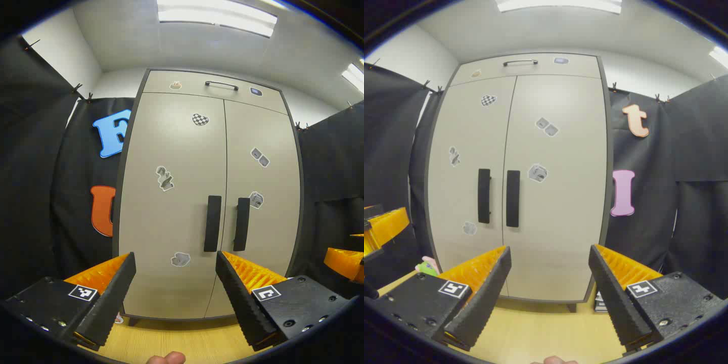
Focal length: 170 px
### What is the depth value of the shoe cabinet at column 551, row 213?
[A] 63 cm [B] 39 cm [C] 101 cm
B

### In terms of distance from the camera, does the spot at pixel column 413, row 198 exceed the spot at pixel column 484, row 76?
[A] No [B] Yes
B

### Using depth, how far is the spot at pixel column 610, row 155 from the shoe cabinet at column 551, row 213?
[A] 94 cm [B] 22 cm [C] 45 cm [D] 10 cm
B

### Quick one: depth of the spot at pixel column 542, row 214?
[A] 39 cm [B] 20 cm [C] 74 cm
A

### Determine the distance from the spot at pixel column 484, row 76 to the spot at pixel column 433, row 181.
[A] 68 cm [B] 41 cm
B

